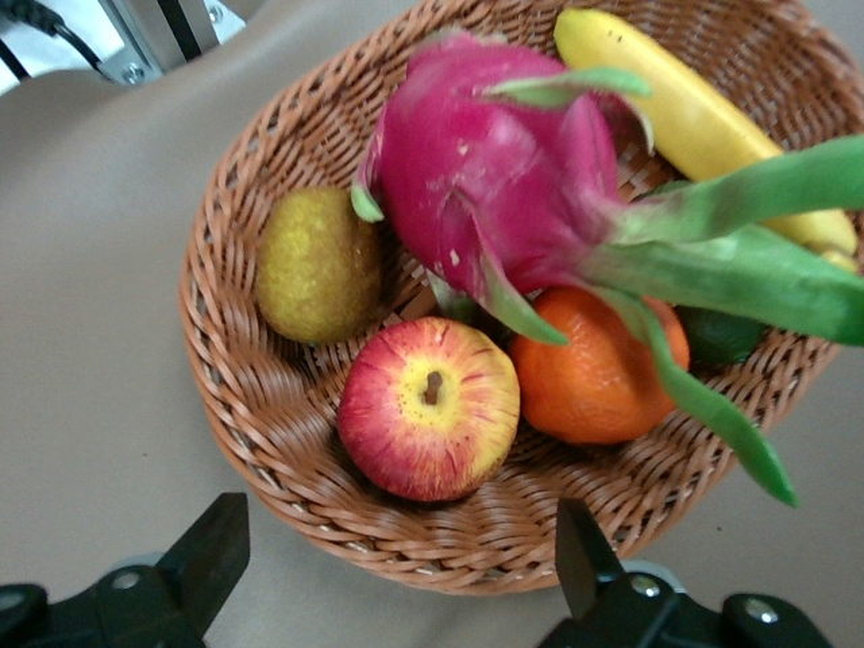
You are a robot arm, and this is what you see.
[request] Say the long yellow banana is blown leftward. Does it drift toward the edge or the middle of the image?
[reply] the middle
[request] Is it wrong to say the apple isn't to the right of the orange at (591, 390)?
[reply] no
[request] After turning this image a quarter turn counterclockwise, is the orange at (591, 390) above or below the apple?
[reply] above
